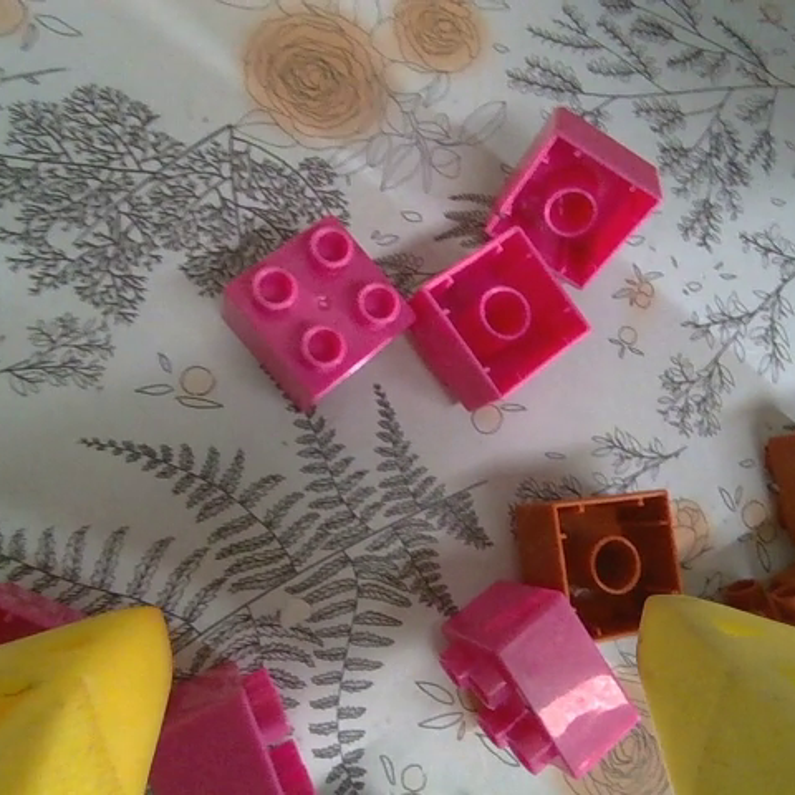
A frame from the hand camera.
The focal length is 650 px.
**Question for the scene: gripper goes 100 mm ahead in its facing direction — is the pink block at pixel (313, 310) still beyond it? (yes/no)**
no

**Approach-axis distance from fingertips to the pink lego at pixel (557, 708), please.**
19 mm

**Compute the x-y correction (tool frame, no approach) needed to point the gripper at the pink lego at pixel (557, 708).**
31 mm to the right, 39 mm down

**To point the jaws dead-on at the pink block at pixel (313, 310), how much should they move horizontally and vertically in the gripper frame?**
19 mm to the left, 27 mm up

